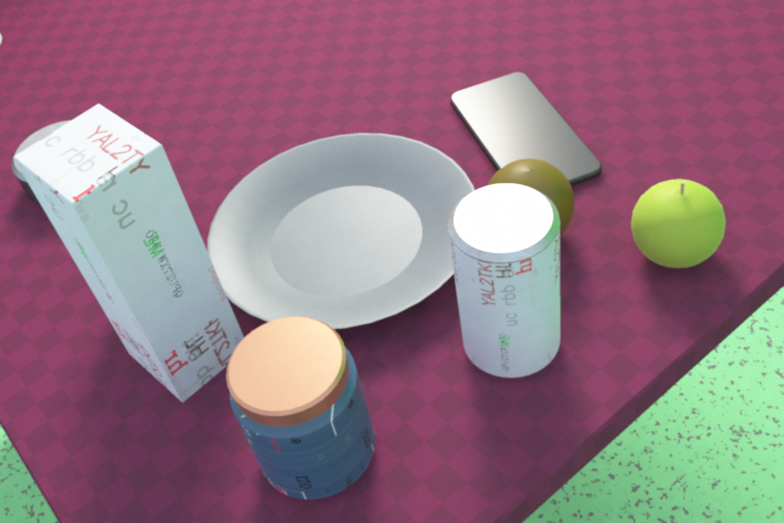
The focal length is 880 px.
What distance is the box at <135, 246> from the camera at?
52.0 cm
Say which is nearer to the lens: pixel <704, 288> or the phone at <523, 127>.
pixel <704, 288>
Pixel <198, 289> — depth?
57.4 cm
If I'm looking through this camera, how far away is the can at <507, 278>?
51.2 cm
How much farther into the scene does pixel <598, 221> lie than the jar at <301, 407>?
19.6 cm
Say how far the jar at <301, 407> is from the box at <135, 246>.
14.1 cm
